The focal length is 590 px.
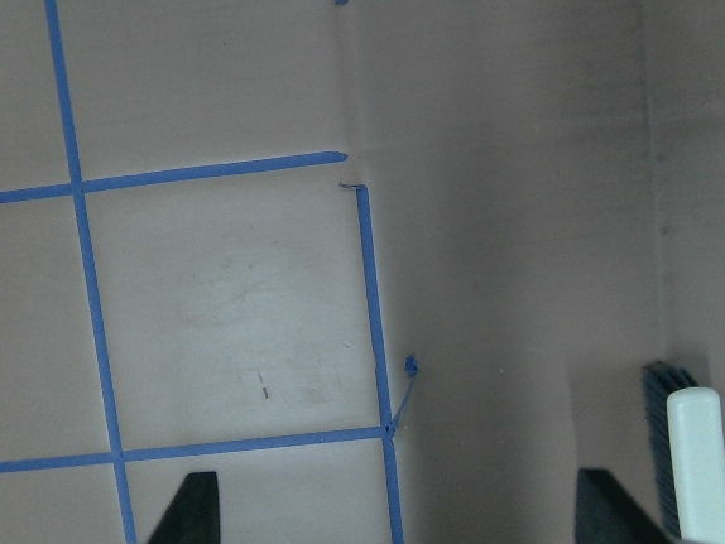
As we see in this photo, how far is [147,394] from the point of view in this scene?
514mm

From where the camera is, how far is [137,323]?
50.9 cm

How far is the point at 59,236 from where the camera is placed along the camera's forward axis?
1.654 ft

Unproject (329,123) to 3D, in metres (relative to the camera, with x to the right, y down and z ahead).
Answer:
(-0.028, -0.124, 0.488)

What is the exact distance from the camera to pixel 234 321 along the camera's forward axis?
1.660 feet

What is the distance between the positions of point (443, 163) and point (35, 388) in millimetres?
408

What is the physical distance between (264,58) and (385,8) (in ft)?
0.353

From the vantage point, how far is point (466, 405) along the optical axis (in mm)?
505

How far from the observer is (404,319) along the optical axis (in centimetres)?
50.1

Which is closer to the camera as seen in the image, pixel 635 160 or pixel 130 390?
pixel 635 160

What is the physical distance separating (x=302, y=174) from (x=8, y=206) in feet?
0.845

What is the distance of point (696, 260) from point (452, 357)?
21.7cm

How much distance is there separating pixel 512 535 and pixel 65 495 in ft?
1.314

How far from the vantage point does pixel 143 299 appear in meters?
0.507

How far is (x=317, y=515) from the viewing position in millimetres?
519

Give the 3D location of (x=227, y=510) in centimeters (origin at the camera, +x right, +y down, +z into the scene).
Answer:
(-12.0, 21.3, 52.1)

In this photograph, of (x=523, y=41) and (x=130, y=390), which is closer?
(x=523, y=41)

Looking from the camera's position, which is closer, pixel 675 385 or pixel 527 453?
pixel 675 385

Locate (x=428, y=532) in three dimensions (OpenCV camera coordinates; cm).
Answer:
(5.8, 22.9, 51.6)

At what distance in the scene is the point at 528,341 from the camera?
0.499 meters

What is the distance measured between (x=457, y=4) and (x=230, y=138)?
0.709 ft
